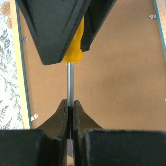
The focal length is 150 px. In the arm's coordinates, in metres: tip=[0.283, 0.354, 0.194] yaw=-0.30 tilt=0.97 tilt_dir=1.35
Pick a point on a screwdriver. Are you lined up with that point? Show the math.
Screwdriver: at (70, 83)
Where the gripper would land if lowered straight down: (81, 100)
Error right in the picture ~ 0.004 m
Error up in the picture ~ 0.017 m
Picture right, in the arm's axes = (cos(yaw), sin(yaw)) = (cos(-0.30), sin(-0.30)) = (0.955, -0.296)
Picture up, in the arm's axes = (-sin(yaw), cos(yaw)) = (0.296, 0.955)
Move = error right * picture right + error up * picture up = 0.004 * (0.955, -0.296) + 0.017 * (0.296, 0.955) = (0.009, 0.015) m
New position = tip + move = (0.283, 0.354) + (0.009, 0.015) = (0.292, 0.369) m
Length of the move = sqrt(0.009**2 + 0.015**2) = 0.017 m
Lined up (within 0.02 m)? 0.017 < 0.02, so yes
